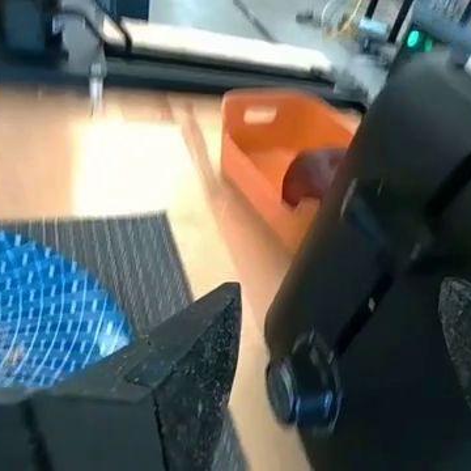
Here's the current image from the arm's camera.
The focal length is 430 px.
<question>Distance between end-effector fingertips and the dark red jar seen at (315,175)?
[1] 16.5 in
[2] 25.3 in
[3] 7.0 in
[4] 10.8 in</question>
<answer>3</answer>
